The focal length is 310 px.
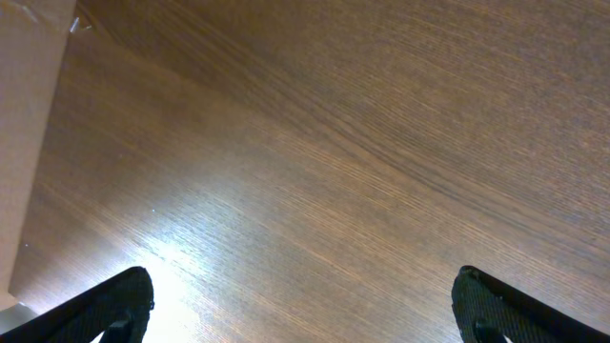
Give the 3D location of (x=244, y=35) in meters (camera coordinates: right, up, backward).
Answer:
(-0.058, 0.130, -0.293)

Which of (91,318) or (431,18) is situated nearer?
(91,318)

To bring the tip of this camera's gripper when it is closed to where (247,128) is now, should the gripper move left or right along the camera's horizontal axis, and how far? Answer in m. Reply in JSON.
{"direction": "left", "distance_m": 0.056}

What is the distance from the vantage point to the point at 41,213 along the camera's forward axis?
0.400 meters

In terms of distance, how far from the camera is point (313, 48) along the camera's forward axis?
27.7cm

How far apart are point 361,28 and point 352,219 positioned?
16.9 centimetres

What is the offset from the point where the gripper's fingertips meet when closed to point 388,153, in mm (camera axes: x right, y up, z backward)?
(73, 50, -176)

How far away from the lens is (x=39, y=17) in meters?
0.320

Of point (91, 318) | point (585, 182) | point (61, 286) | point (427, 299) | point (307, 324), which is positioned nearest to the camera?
point (91, 318)

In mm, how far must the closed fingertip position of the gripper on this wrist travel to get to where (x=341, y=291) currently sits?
222

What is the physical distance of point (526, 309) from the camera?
0.218ft

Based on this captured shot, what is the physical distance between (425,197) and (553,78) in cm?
13.0

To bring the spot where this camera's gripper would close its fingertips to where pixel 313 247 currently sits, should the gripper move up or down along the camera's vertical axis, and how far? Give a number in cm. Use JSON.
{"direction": "down", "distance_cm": 3.9}

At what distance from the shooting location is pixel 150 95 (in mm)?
331

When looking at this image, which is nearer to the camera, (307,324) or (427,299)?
(427,299)

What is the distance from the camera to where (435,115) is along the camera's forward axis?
0.257m

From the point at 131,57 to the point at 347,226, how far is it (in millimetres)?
290

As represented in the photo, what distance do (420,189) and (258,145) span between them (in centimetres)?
15.5

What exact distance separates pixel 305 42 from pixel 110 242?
0.326 m

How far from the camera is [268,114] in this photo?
297 mm

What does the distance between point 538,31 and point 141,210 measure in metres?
0.412

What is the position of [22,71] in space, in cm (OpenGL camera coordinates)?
(-30.5, 10.8, -33.0)

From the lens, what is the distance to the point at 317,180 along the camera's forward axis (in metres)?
0.292

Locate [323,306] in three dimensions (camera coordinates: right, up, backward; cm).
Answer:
(1.8, -13.3, -30.6)

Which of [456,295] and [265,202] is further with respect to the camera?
[265,202]

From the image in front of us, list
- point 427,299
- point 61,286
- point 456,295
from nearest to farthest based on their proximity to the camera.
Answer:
point 456,295 < point 427,299 < point 61,286

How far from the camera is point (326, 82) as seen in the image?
278 mm
